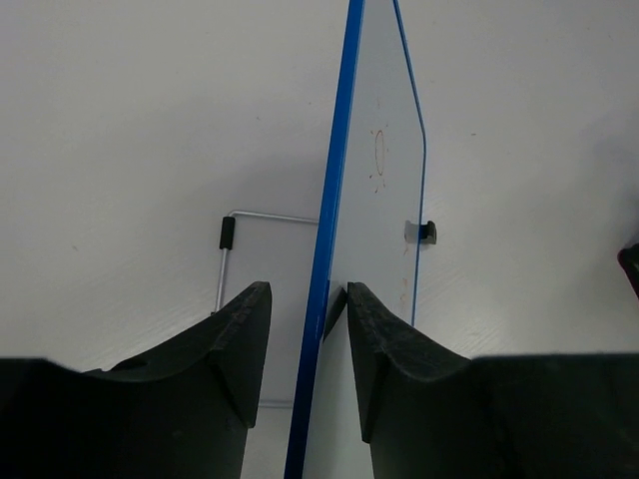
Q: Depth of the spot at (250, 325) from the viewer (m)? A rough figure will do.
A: approx. 0.11 m
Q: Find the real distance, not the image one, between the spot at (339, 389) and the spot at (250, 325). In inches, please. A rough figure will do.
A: approx. 2 in
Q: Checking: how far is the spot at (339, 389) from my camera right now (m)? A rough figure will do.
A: approx. 0.14 m
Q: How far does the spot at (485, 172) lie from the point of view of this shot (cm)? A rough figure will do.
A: approx. 38 cm
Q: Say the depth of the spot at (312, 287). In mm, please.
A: approx. 123 mm
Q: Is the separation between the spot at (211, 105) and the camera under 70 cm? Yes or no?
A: yes
